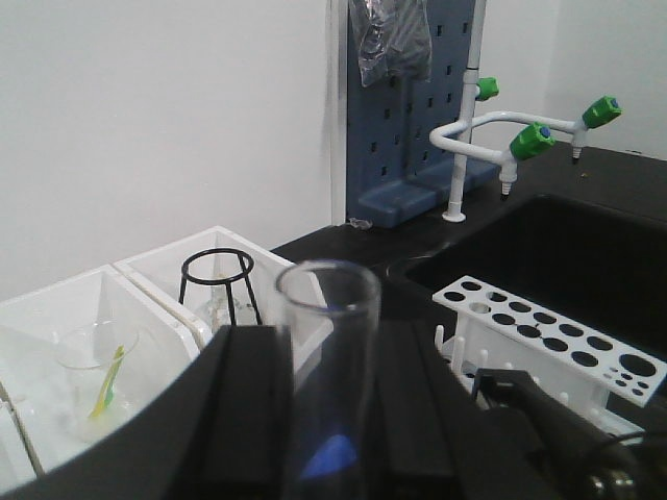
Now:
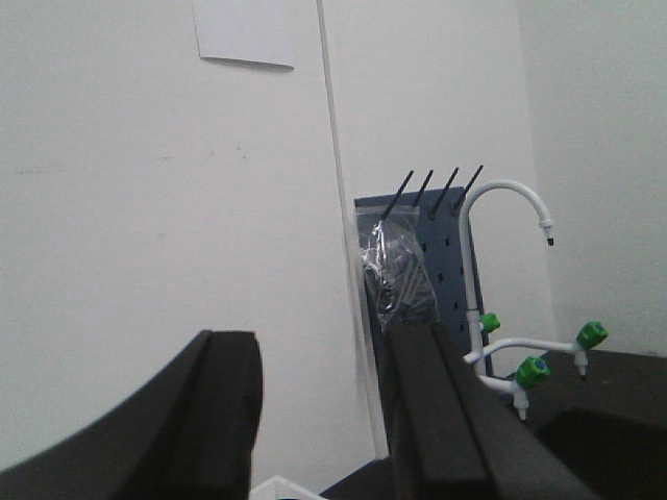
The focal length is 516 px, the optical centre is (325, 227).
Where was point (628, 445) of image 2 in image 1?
[596, 236]
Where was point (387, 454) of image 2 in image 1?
[343, 221]
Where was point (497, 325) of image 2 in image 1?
[495, 92]
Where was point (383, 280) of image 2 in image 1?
[372, 13]
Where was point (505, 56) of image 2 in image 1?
out of view
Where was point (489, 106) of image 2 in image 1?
out of view
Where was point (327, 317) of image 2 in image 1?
[295, 54]
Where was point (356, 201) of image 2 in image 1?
out of view
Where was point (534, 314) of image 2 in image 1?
[525, 98]
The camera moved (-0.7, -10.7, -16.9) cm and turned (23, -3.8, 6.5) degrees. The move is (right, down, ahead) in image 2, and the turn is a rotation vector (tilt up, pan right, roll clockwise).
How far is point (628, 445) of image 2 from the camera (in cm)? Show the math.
In image 1: (596, 236)
Lens distortion: small
Corrected for the turn = (596, 236) rotated by (-23, 3.8, -6.5) degrees = (678, 423)
Parallax in x = 678 − 628 = 50 px
Pixels from centre = 678 − 325 = 353 px
Depth = (focal length × move right − pixels from centre × move ahead) ÷ parallax = (516 × (-0.7) − 353 × (-16.9)) ÷ 50 = (-361.2 − (-5965.7)) ÷ 50 = 5604.5 ÷ 50 = 112.1 cm
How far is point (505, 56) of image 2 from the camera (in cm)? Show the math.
In image 1: out of view, so can't triangulate
Depth by eye ≈ 156.4 cm
